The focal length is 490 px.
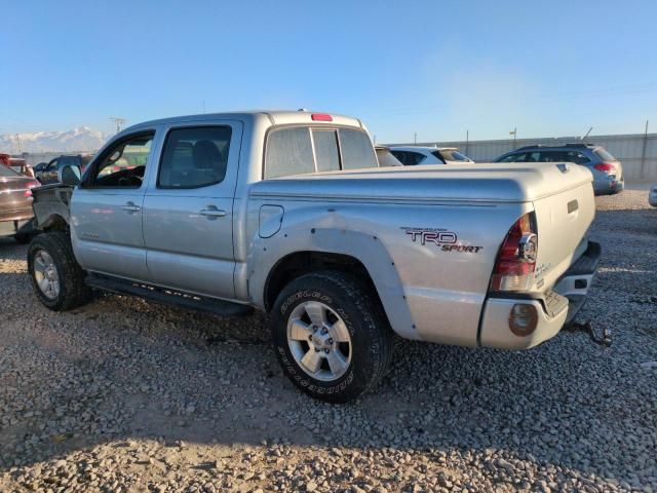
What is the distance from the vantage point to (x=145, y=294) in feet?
14.2

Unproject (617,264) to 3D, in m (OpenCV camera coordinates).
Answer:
(3.94, 0.24, 6.70)

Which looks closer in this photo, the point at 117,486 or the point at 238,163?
the point at 117,486

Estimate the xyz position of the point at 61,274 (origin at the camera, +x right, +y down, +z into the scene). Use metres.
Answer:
(-2.76, 0.29, 5.06)

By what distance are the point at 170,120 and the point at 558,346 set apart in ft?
12.3

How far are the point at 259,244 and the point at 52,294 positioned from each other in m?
3.08

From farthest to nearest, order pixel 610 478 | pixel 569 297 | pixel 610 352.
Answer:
pixel 610 352 → pixel 569 297 → pixel 610 478

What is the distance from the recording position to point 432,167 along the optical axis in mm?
3861

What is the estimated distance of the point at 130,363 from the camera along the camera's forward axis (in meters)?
3.92

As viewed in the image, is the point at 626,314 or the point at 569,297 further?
the point at 626,314

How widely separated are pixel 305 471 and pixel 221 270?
1.64 m

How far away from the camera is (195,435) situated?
2949mm

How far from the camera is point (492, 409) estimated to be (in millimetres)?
3174

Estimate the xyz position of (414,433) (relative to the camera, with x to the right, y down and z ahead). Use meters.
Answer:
(0.51, 1.12, 2.93)

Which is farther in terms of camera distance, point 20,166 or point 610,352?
point 20,166

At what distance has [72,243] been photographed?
16.4ft

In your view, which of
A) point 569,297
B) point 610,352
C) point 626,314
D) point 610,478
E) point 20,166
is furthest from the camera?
point 20,166

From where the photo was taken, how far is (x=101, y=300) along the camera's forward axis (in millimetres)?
5488

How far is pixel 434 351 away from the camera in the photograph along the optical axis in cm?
400

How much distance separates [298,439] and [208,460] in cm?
52

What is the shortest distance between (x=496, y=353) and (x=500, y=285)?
5.31 ft

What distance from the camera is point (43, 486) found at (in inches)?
99.3

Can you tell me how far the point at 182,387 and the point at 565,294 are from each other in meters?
2.66
